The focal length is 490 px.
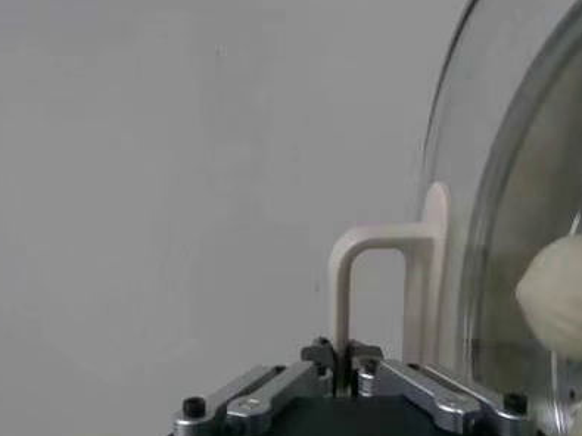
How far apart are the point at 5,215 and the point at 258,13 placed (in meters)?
0.35

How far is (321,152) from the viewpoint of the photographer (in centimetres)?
51.5

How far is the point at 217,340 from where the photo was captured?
53.1cm

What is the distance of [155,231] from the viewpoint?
0.53 meters

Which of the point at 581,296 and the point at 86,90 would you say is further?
the point at 86,90

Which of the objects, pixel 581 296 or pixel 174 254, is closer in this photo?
pixel 581 296

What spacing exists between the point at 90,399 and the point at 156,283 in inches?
6.13

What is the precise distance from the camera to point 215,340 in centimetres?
53.1

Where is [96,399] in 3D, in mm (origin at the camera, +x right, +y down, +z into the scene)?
(-218, 205, 544)

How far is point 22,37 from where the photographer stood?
529 millimetres

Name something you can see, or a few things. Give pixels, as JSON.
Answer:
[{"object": "handle", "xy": [380, 237]}, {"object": "glass cover", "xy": [531, 124]}]

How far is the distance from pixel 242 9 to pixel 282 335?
34.4cm

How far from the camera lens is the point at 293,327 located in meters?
0.53

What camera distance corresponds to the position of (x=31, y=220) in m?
0.54

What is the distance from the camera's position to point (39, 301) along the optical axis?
54.3 cm

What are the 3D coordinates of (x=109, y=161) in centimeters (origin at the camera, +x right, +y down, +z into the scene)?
(-19.3, -6.0, 52.9)

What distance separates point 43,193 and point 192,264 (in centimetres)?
17.9

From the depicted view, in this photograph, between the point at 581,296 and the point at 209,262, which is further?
the point at 209,262
